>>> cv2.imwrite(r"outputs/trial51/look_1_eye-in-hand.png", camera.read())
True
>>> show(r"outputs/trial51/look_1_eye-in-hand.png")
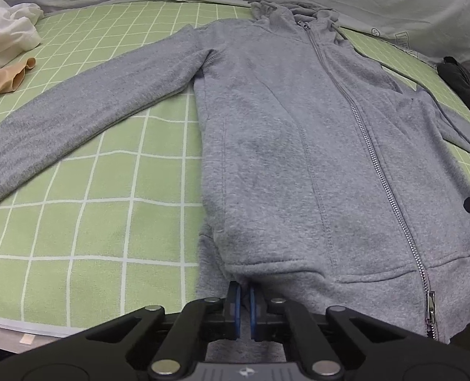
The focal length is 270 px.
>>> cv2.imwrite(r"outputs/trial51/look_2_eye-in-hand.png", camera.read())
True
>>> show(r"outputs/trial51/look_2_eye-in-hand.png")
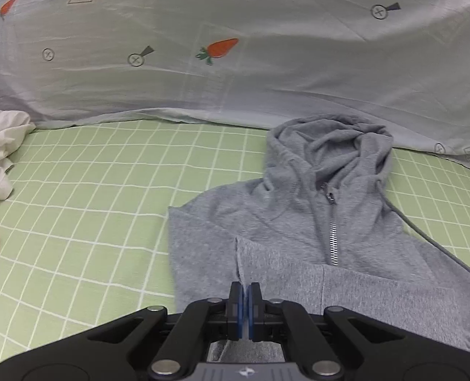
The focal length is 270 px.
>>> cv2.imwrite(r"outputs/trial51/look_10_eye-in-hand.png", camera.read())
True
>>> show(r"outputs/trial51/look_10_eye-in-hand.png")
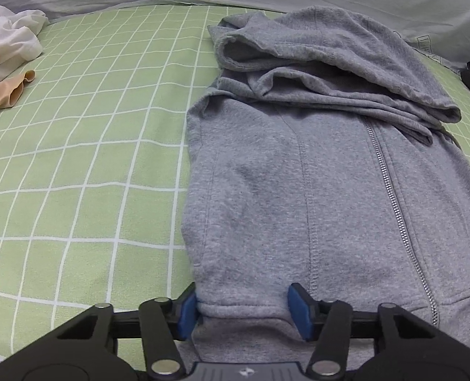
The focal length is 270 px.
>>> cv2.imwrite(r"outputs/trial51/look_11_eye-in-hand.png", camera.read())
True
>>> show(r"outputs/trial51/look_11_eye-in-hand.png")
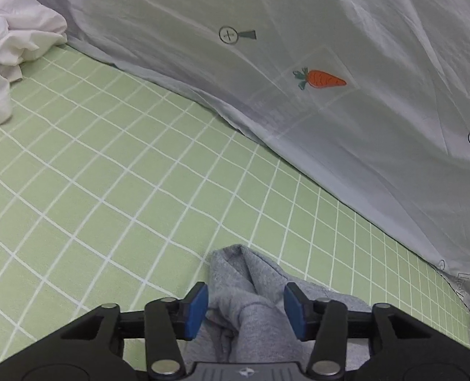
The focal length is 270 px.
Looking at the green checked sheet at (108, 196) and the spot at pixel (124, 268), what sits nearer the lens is the spot at pixel (124, 268).
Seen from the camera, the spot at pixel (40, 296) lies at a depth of 16.3 centimeters.
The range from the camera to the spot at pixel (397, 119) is 34.5 centimeters.
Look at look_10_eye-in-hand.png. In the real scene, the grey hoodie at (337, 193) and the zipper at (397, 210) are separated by 6.4 centimeters, point to point.
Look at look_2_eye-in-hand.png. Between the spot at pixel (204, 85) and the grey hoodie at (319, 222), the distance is 31.7 centimeters.
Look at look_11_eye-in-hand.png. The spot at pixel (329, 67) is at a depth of 33.2 centimeters.
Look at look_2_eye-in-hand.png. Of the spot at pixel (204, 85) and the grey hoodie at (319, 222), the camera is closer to the grey hoodie at (319, 222).
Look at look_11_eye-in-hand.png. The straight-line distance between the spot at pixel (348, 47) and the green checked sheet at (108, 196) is 33.8 centimeters.
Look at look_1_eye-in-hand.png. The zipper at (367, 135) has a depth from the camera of 27.3 centimeters.
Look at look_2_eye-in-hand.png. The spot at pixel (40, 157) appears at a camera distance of 40.0 centimeters.
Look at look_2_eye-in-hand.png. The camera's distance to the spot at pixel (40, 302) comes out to 21.9 centimeters.
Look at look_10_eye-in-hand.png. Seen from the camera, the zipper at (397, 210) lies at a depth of 20.2 centimeters.
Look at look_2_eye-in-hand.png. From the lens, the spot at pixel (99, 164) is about 38.1 centimeters away.
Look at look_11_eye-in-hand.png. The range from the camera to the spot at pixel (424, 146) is 35.3 centimeters.
